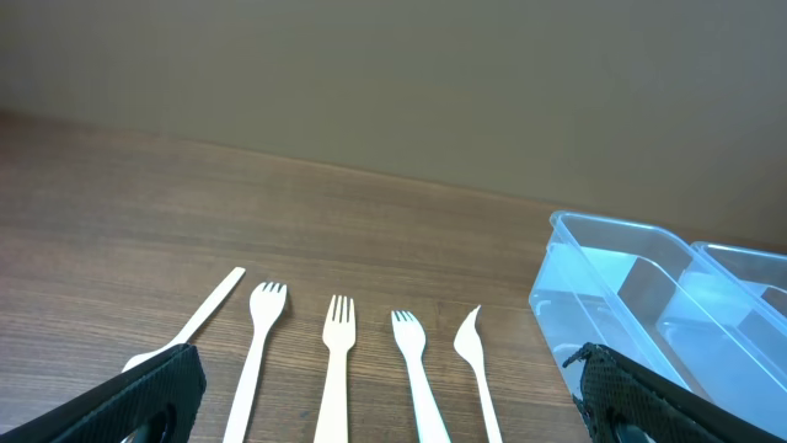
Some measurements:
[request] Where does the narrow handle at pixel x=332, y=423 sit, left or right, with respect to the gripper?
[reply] Left!
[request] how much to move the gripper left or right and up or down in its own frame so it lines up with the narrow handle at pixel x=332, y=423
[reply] It's 1.5 inches left and 6.2 inches down in the gripper's frame.
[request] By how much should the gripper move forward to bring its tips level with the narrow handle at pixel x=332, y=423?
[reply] About 4.1 inches along the axis.
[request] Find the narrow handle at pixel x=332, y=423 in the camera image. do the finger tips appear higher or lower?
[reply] The finger tips are higher in the camera image.
